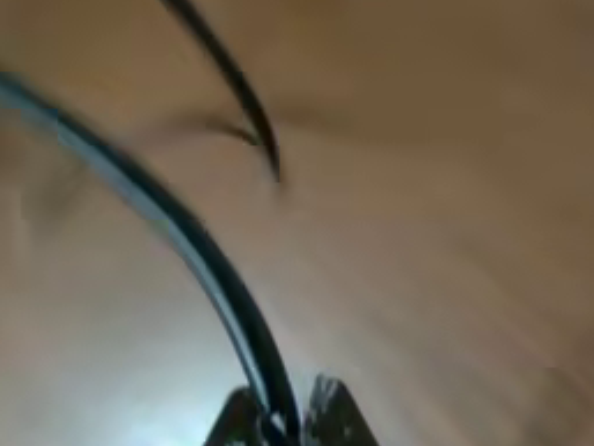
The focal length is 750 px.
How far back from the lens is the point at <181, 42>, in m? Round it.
0.41 m.
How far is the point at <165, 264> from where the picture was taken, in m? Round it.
0.40 m.
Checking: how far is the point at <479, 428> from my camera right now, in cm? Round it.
34 cm.
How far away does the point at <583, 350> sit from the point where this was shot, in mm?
330 mm.
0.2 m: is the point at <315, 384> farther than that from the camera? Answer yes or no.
Yes.
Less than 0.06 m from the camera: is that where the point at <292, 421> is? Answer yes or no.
No.
